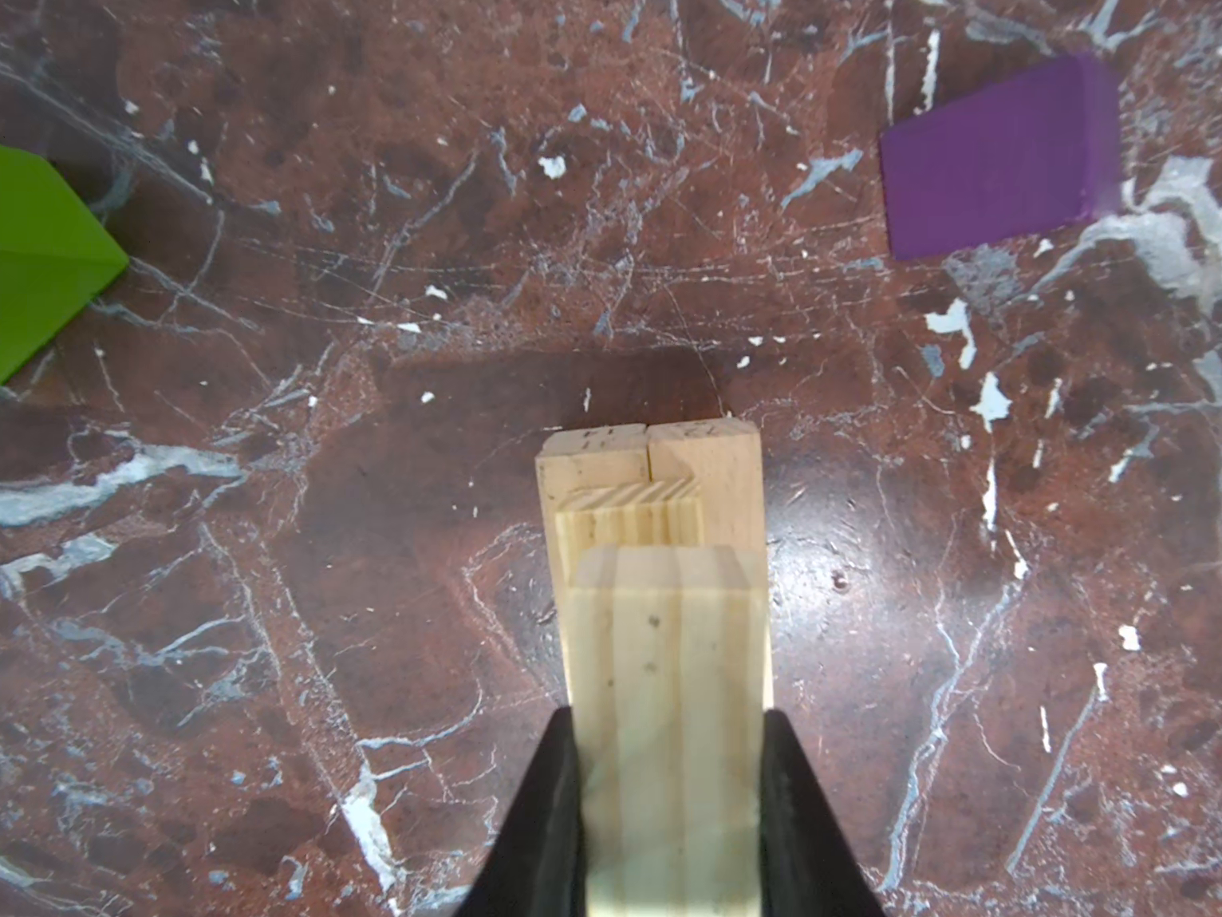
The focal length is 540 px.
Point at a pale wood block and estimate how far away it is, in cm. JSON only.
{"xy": [667, 611], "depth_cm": 7.9}
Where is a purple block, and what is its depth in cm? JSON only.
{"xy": [1007, 163], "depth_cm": 11.4}
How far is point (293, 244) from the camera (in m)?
0.136
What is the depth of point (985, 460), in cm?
14.8
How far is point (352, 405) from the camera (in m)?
0.145
